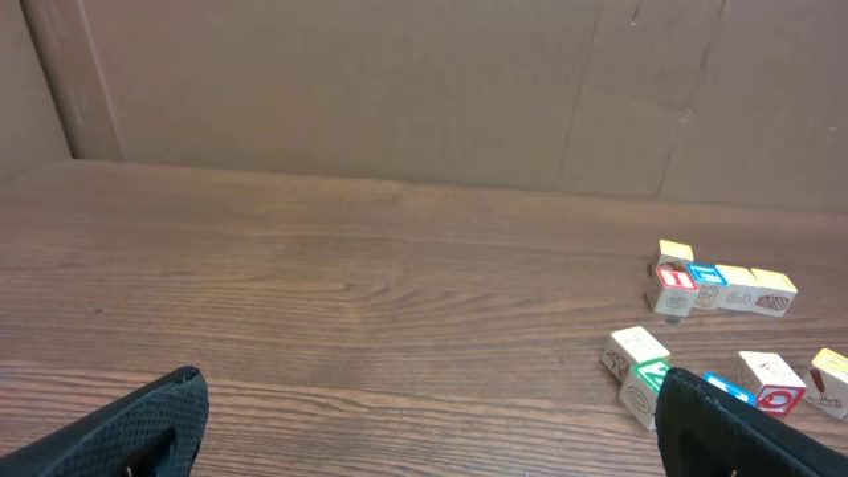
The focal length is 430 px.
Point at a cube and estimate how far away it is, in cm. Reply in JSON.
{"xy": [634, 346], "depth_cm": 31.0}
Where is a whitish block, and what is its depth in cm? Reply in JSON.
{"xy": [778, 292], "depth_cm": 38.4}
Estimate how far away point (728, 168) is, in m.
0.59
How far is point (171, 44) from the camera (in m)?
0.55
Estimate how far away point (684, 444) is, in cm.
7.9
